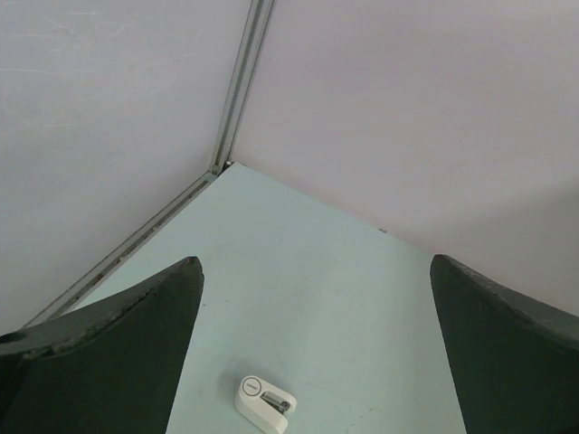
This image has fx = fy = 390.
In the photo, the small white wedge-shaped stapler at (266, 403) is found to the left of the gripper.
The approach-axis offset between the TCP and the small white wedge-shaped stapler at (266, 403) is 2.7cm.
